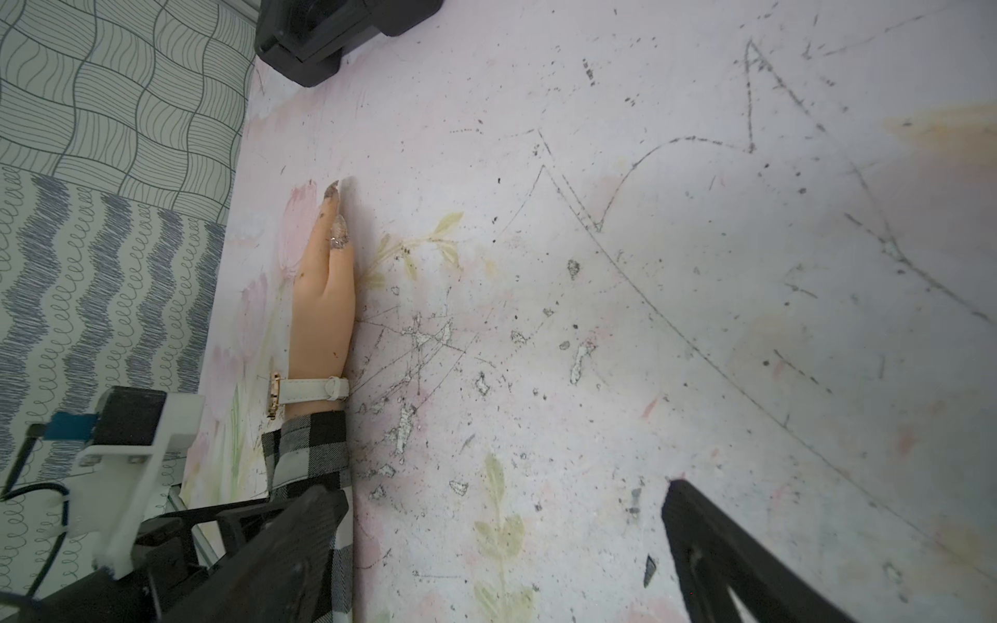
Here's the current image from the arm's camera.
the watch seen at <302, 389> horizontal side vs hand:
Left
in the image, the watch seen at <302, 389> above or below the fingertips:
Above
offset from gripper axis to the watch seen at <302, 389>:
Left 15 centimeters, then down 9 centimeters
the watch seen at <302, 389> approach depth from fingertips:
15 centimeters
